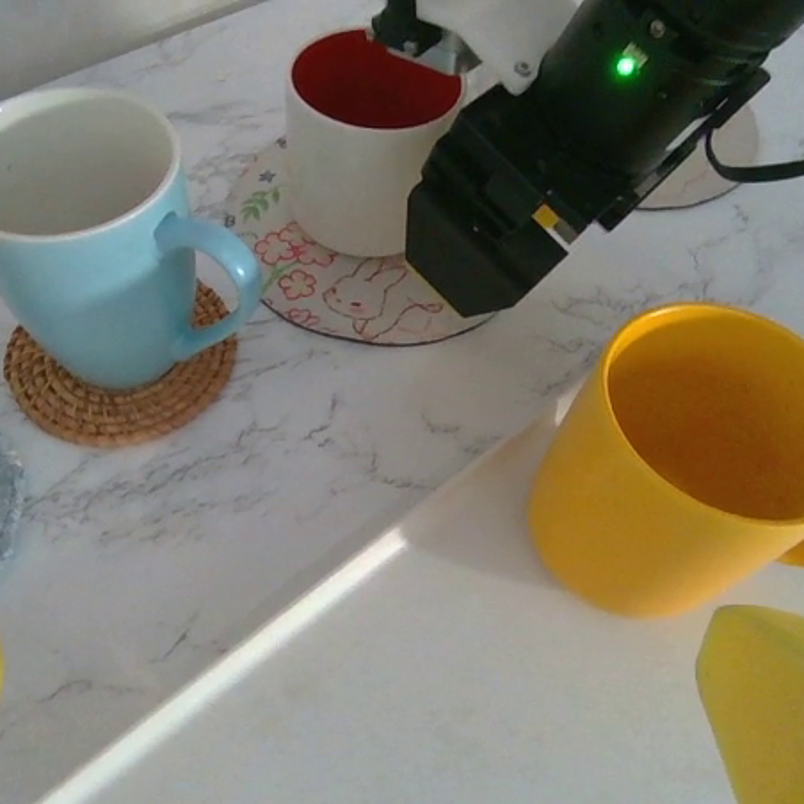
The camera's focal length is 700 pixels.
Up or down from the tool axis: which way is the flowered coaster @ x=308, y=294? Down
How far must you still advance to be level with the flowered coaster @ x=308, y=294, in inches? 10.7 inches
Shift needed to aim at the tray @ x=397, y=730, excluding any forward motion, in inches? Right: 0.7 inches / down: 5.7 inches
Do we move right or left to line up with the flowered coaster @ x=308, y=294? Left
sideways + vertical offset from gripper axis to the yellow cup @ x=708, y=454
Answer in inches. Right: 5.5 inches / down: 2.8 inches
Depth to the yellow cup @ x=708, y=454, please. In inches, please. 10.6 inches
